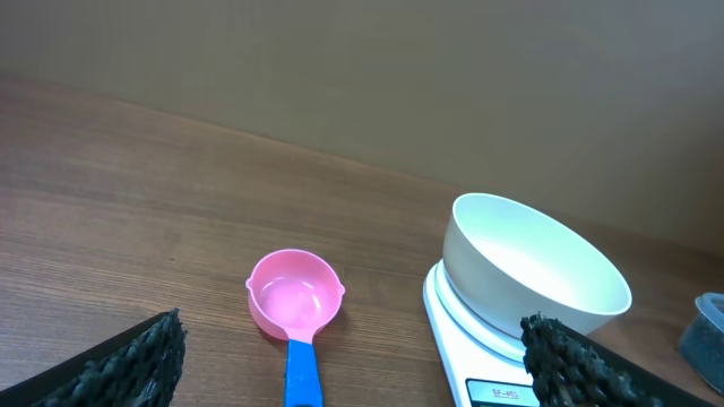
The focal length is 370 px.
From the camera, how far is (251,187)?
45.8 cm

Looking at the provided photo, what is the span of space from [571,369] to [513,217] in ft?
1.147

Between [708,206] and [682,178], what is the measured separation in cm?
11.6

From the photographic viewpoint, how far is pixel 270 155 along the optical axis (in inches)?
21.52

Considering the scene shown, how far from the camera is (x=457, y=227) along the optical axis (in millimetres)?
311

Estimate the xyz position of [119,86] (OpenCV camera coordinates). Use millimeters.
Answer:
(-364, -176, 542)

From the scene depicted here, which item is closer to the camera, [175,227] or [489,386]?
[489,386]

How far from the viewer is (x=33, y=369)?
0.706ft

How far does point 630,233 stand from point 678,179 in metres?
0.134

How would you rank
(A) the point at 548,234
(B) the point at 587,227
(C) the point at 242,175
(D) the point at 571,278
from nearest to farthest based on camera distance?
(D) the point at 571,278, (A) the point at 548,234, (C) the point at 242,175, (B) the point at 587,227

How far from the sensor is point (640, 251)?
695 millimetres

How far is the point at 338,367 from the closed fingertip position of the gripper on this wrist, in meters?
0.207

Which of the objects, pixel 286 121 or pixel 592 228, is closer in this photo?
pixel 286 121

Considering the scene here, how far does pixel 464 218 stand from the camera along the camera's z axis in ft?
1.248

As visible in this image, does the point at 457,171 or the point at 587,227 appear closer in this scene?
the point at 457,171

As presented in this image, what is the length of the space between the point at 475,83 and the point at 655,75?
30.3 centimetres

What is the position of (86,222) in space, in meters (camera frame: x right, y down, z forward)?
(-0.246, 0.016, 0.323)

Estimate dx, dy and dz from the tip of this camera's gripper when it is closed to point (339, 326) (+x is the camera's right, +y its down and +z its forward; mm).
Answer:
(-19, 71, 221)

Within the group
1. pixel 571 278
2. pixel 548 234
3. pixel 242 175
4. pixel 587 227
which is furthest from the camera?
pixel 587 227

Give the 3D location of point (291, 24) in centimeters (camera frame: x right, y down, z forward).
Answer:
(-10.2, -25.7, 52.0)

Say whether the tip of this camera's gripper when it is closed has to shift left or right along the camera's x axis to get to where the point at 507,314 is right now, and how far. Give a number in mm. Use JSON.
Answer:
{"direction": "right", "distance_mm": 114}

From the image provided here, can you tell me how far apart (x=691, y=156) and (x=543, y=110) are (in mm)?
332

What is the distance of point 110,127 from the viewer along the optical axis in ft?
1.545

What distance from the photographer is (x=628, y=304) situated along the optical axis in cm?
28.8

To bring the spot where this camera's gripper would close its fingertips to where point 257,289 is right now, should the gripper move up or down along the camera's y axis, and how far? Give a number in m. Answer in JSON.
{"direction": "down", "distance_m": 0.037}

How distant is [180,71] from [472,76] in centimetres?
44.5

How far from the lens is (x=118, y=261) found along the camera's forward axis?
0.980 feet
